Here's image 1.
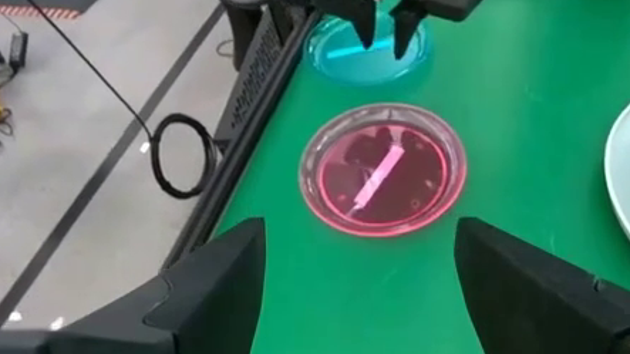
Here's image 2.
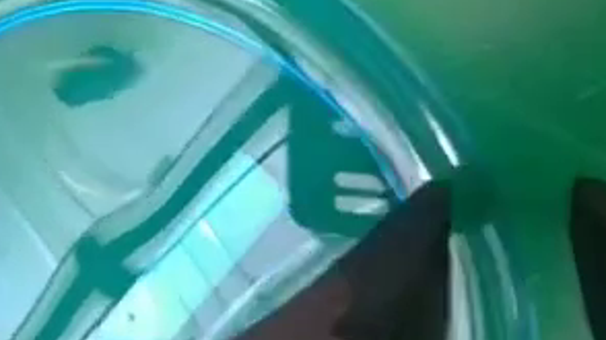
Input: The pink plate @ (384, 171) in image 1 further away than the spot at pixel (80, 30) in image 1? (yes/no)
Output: No
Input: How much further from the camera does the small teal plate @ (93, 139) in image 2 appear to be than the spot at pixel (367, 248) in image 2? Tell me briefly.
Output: Looks like 0.05 metres.
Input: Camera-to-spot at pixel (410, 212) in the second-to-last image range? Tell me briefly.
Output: 0.41 metres or so.
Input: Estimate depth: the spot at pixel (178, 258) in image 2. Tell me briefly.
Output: Maybe 0.13 metres.
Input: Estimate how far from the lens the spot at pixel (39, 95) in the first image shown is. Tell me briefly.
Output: Looks like 2.32 metres.
